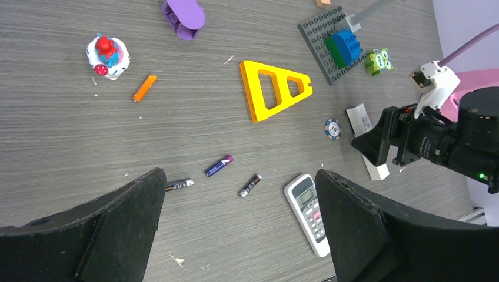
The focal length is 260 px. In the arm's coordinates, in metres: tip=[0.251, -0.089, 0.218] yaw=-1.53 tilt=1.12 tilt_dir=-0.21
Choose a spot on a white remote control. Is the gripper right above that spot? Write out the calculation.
White remote control: at (300, 192)
Where the gripper would land: (174, 181)
Error right in the image ≈ 0.195 m
Error up in the image ≈ -0.015 m
Image right, in the arm's axes = (cos(yaw), sin(yaw)) = (cos(-1.53), sin(-1.53)) = (0.041, -0.999)
Image up, in the arm's axes = (-sin(yaw), cos(yaw)) = (0.999, 0.041)
Move = error right × image right + error up × image up = 0.195 × (0.041, -0.999) + (-0.015) × (0.999, 0.041) = (-0.007, -0.195) m
Target = tip + move = (0.251, -0.089) + (-0.007, -0.195) = (0.244, -0.284) m
Length of the move = √((-0.007)² + (-0.195)²) = 0.195 m
Lined up (within 0.02 m)? 0.195 ≥ 0.02, so no
